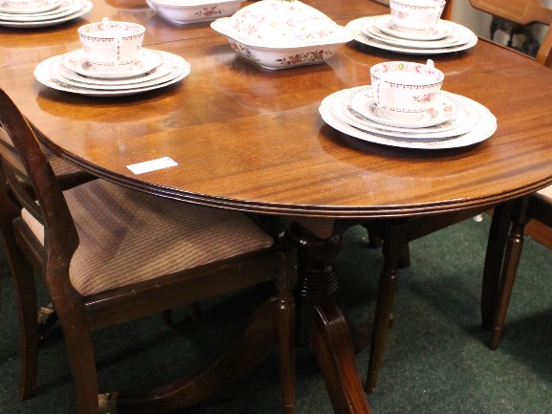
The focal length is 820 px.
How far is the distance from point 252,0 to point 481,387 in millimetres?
1131

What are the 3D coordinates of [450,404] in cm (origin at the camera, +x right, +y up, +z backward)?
(40, -45, -186)

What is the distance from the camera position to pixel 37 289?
225 cm

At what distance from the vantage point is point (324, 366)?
5.44 feet

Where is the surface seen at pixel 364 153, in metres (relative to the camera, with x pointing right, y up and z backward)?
(0.14, 0.09, -1.31)

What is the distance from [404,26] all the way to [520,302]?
89cm

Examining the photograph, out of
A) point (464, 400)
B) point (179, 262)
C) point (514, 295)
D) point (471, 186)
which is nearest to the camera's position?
point (471, 186)

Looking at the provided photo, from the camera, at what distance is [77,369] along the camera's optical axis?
1.44m

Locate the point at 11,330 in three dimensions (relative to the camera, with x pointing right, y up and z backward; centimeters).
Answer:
(-66, -31, -205)

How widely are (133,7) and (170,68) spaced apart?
585 mm

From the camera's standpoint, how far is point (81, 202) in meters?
1.61

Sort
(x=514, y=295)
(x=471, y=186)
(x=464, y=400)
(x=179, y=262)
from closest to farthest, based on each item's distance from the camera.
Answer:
(x=471, y=186) → (x=179, y=262) → (x=464, y=400) → (x=514, y=295)

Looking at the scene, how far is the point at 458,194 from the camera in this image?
1.19 m

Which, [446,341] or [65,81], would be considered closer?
[65,81]

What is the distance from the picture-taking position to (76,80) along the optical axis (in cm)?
149

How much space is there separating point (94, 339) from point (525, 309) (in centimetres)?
115

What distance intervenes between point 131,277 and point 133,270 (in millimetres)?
15

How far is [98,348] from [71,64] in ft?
2.57

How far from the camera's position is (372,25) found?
1870 millimetres

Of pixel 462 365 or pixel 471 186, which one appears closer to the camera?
pixel 471 186

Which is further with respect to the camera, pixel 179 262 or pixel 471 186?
pixel 179 262

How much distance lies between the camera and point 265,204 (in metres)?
1.16

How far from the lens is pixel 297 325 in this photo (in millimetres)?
1722
